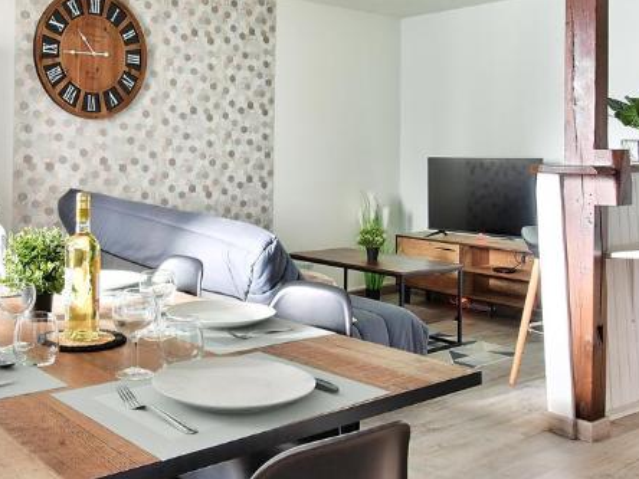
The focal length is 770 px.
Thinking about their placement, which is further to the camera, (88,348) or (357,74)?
(357,74)

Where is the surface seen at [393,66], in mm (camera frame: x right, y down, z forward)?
(613, -1505, 6743)

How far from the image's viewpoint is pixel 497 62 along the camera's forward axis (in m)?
6.11

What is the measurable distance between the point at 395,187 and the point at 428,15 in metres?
1.48

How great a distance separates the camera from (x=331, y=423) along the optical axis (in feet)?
4.12

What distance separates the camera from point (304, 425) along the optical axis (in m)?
1.22

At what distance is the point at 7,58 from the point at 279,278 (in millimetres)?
2499

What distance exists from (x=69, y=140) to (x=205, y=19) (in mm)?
1391

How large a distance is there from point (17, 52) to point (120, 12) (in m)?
0.78

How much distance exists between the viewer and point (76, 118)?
15.2ft

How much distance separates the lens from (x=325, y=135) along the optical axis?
626 cm

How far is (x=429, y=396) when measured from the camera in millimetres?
1423

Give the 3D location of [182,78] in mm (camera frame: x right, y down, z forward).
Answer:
(-963, -1126, 5209)

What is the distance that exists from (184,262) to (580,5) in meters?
2.08

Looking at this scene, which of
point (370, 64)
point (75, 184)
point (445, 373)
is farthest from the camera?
point (370, 64)

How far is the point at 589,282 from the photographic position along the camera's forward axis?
342 centimetres

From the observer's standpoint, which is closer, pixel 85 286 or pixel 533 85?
pixel 85 286

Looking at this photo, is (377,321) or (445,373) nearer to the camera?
(445,373)

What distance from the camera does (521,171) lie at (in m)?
5.85

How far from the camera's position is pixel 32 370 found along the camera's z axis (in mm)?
1413

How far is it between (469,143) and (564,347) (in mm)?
3044

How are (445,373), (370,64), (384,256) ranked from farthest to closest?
1. (370,64)
2. (384,256)
3. (445,373)

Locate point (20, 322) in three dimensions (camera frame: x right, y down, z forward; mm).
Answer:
(-583, 163, 1440)
